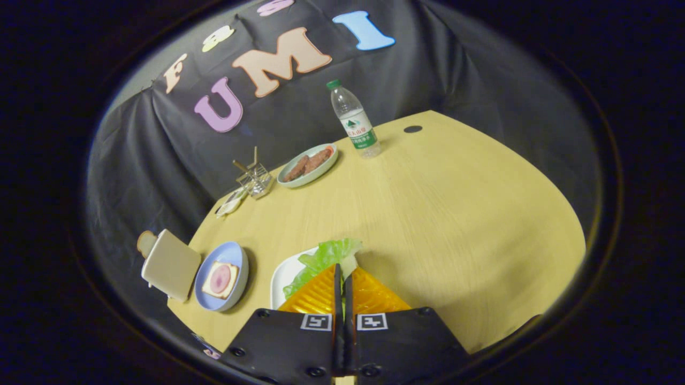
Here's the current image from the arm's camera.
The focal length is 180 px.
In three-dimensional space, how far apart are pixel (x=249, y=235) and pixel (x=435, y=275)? 42.3cm
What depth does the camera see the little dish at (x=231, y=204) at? 59.8cm
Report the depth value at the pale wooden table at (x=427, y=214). 24.1cm
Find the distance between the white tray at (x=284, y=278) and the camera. 24.0cm
